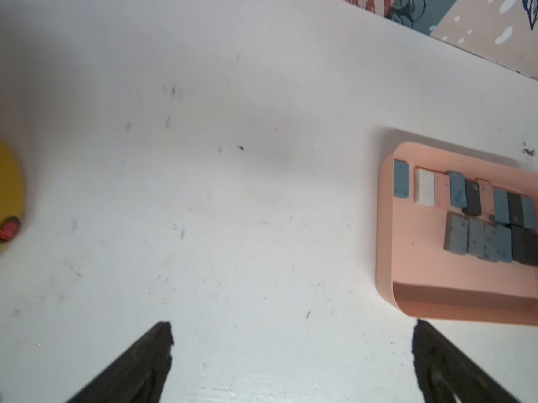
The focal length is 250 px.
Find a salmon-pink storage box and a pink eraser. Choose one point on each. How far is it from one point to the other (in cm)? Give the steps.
Salmon-pink storage box: at (437, 284), depth ≈ 31.5 cm
Pink eraser: at (442, 180), depth ≈ 33.7 cm
Gap in the image plane ≈ 12.6 cm
Depth gap = 33.7 − 31.5 = 2.2 cm
Total distance = √(gap in the image plane² + depth gap²) = √(12.6² + 2.2²) = 12.8 cm
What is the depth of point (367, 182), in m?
0.321
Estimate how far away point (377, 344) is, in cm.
28.3
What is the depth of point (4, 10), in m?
0.261
